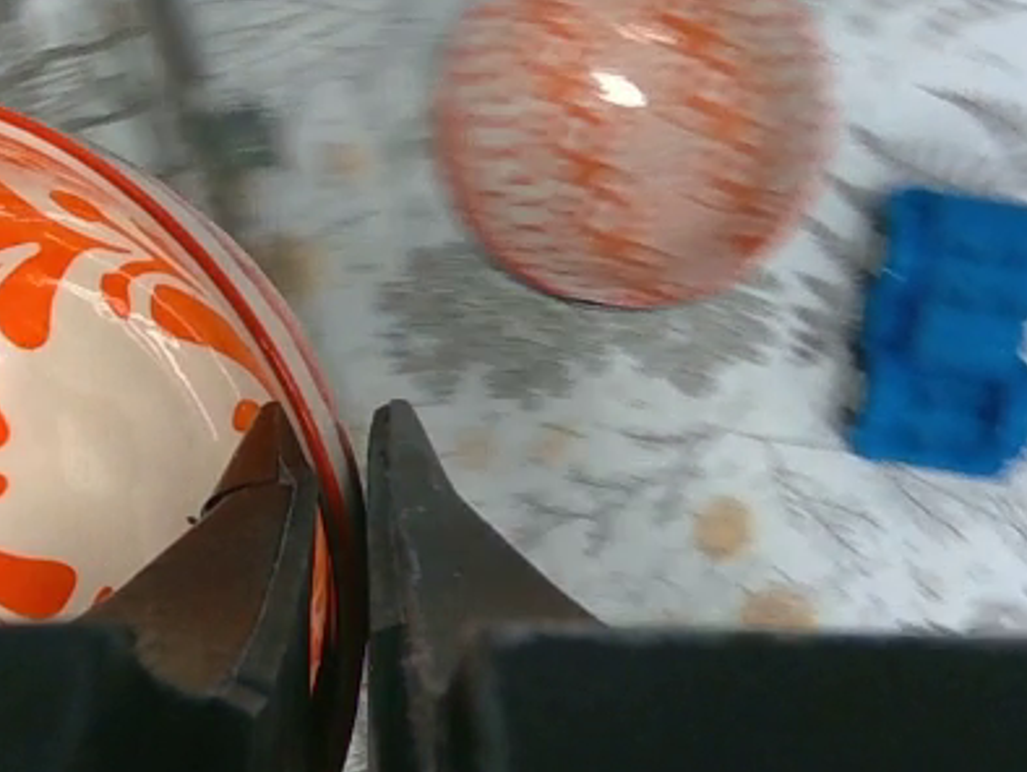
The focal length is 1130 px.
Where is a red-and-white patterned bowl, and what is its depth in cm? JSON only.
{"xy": [634, 118], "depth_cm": 39.2}
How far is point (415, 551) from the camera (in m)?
0.092
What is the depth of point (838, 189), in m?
0.407
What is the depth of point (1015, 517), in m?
0.392
